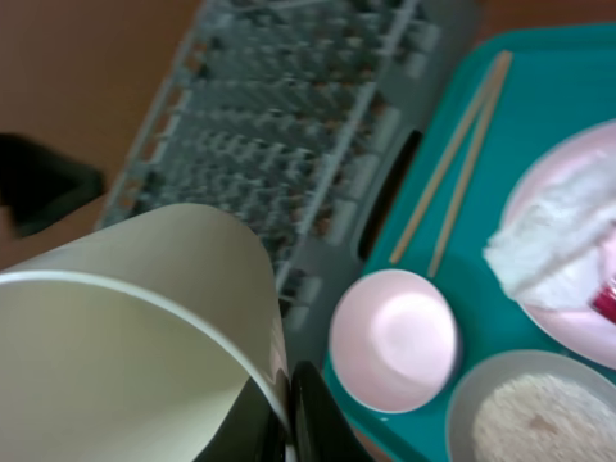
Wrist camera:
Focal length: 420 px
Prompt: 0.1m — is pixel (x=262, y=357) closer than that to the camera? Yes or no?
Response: Yes

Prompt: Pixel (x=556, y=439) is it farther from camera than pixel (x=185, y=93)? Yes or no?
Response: No

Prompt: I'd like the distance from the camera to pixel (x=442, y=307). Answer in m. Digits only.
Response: 0.357

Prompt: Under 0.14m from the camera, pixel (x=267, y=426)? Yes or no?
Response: Yes

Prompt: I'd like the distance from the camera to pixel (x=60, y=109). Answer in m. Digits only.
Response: 0.753

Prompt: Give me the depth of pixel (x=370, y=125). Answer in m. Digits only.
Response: 0.415

